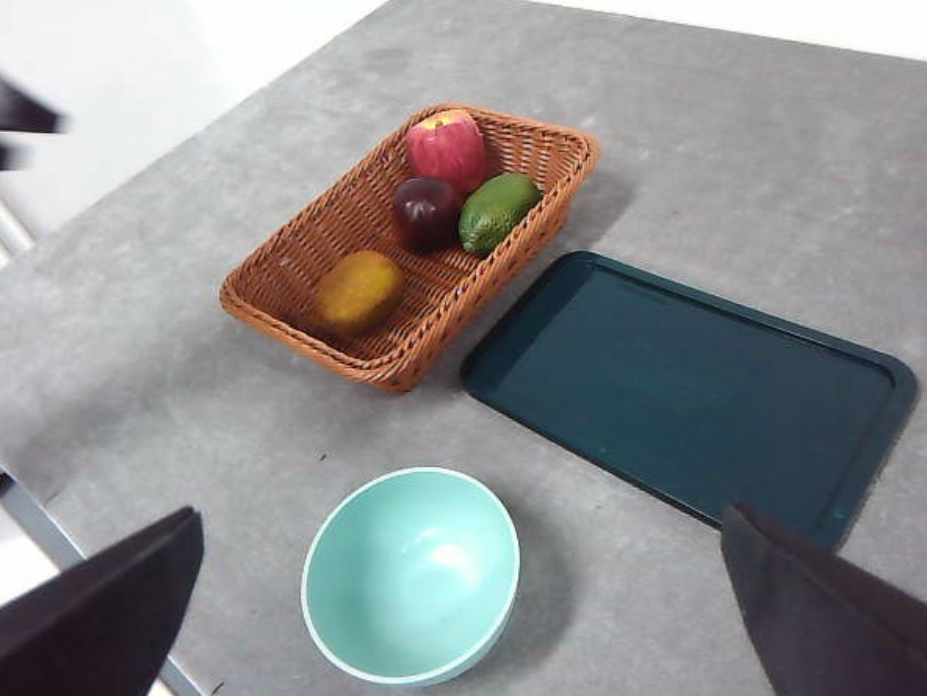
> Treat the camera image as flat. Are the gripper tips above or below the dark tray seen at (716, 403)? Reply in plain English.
In the camera image, the gripper tips are below the dark tray seen at (716, 403).
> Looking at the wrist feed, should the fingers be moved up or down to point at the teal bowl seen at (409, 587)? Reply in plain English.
It has to go down to point at the teal bowl seen at (409, 587).
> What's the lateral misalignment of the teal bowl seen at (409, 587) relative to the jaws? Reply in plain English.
Maybe 3 centimetres left.
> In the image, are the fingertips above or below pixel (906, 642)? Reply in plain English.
The fingertips appear above pixel (906, 642) in the image.
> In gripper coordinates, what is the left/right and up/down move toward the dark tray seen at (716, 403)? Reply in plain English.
The in-plane displacement from the gripper axis to the dark tray seen at (716, 403) amounts to 17 centimetres right and 12 centimetres down.
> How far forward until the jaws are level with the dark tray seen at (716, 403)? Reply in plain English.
Something like 32 centimetres.
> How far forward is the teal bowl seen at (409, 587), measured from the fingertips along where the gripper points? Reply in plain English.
Approximately 24 centimetres.
